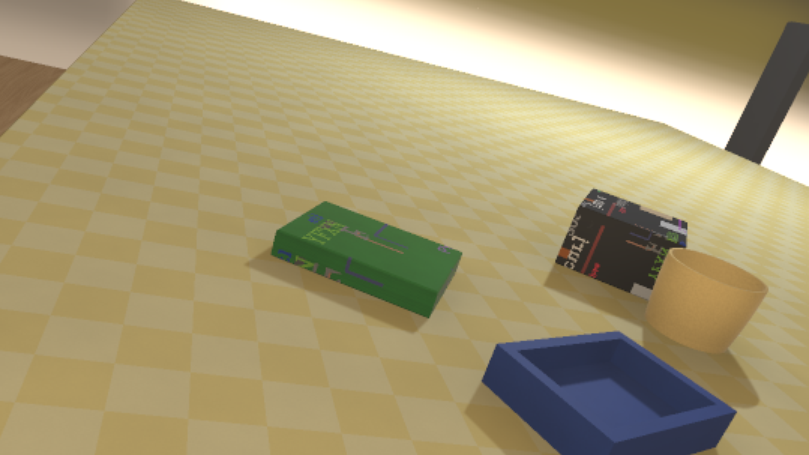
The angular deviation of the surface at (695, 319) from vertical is 6°.
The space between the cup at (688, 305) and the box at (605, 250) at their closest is 0.005 m.
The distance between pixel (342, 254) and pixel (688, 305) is 0.195 m.
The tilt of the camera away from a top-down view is 71°.
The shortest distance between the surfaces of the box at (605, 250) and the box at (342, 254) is 0.101 m.
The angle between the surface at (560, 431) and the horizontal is 90°.
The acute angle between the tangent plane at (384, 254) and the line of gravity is 90°.
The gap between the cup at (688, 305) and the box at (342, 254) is 0.116 m.
